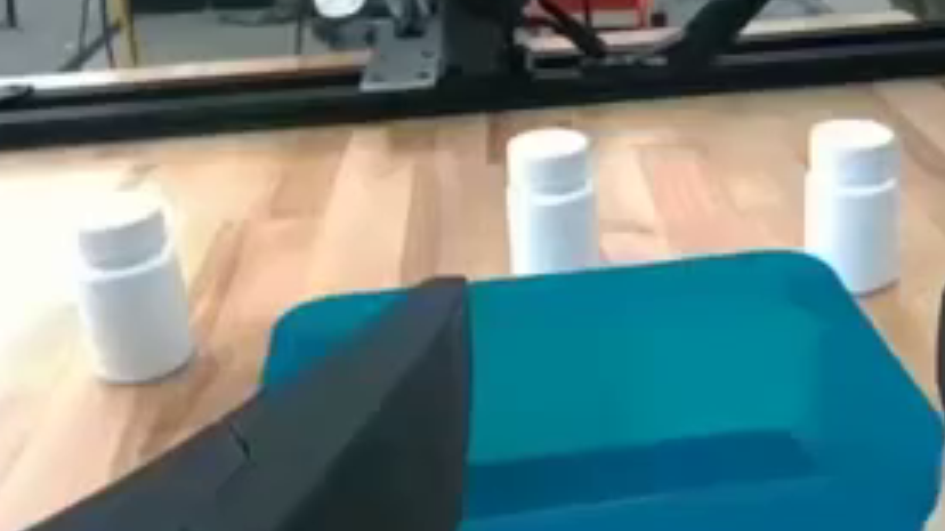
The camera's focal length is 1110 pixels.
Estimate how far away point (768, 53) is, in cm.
102.2
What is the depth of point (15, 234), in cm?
74.1
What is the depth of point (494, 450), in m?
0.474
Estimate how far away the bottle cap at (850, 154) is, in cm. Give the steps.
Physical span ≈ 4.4 cm
Edges: (813, 154), (898, 154)
Span in pixels = 898 − 813 = 85 px
Distance from the camera = focal length × physical span / span in pixels = 1110 × 4.4 / 85 = 57.5 cm
